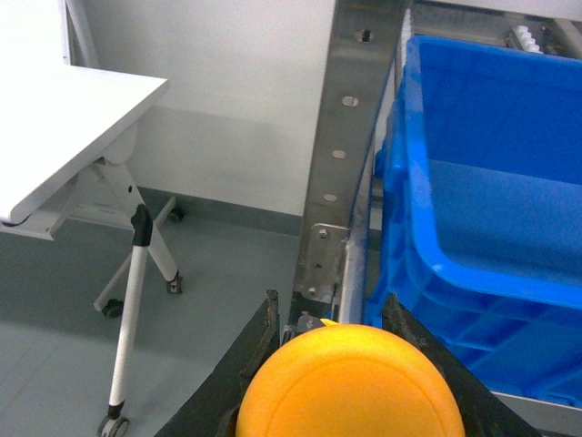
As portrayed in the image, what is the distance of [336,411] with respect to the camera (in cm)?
6.0

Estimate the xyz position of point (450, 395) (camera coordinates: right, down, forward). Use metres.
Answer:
(0.027, 0.029, 0.063)

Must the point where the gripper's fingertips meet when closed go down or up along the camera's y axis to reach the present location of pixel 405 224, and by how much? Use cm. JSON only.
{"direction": "up", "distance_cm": 2.6}

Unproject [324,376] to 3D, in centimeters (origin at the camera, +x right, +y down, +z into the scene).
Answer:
(0.5, 2.6, 6.3)

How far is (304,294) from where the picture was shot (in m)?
0.444

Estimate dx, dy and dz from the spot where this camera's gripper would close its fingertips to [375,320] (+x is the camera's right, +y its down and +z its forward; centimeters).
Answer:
(5.9, 5.7, 21.8)

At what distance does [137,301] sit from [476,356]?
84.7 centimetres

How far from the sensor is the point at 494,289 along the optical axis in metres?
0.184

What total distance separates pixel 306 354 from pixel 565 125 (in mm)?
533

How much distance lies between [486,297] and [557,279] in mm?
301

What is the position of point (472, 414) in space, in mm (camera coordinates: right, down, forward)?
(29, 31, 61)

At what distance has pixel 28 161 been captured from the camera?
560 mm

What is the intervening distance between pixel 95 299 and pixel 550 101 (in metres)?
1.310

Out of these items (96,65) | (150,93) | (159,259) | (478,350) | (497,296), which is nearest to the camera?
(497,296)

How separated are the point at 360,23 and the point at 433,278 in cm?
18.8

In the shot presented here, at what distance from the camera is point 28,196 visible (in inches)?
19.93

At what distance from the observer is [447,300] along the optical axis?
204 mm

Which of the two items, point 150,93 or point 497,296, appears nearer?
point 497,296

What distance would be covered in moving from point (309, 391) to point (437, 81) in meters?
0.455

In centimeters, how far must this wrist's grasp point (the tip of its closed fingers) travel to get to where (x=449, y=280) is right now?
11.1

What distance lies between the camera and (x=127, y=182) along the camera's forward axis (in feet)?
2.737

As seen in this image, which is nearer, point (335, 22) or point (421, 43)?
point (335, 22)

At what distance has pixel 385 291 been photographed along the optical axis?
281mm

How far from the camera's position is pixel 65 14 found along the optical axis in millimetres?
802

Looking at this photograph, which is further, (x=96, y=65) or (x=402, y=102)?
(x=96, y=65)

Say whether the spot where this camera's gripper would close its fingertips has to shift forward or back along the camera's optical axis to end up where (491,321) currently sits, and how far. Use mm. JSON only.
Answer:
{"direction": "forward", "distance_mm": 111}

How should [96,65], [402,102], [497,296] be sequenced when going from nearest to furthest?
[497,296], [402,102], [96,65]
